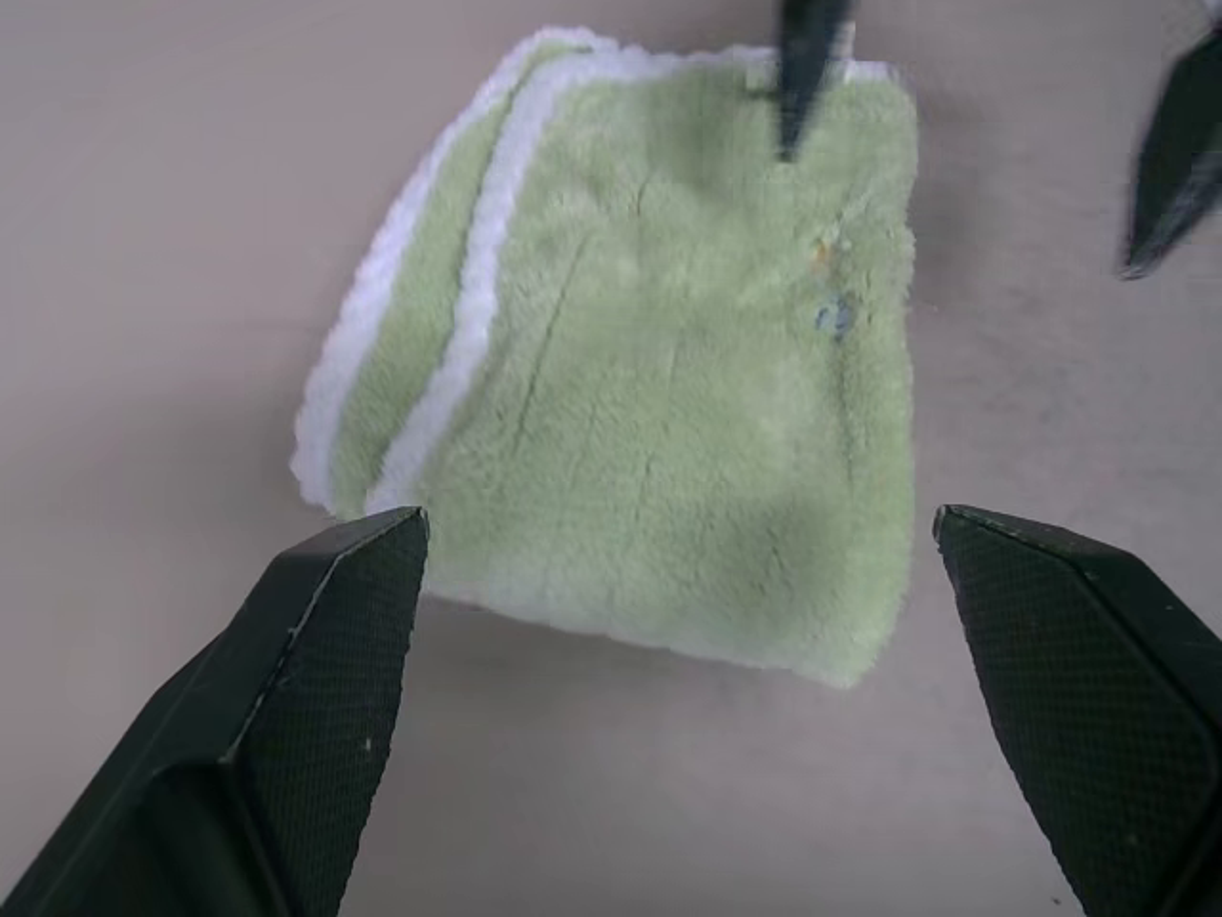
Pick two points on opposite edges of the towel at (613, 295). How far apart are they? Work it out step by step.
Real size ≈ 12.7 cm
Endpoints: (371, 245), (908, 358)
Size in pixels = √((908 − 371)² + (358 − 245)²) = 549 px
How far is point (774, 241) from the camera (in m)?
0.172
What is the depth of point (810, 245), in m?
0.171
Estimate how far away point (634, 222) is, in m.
0.175
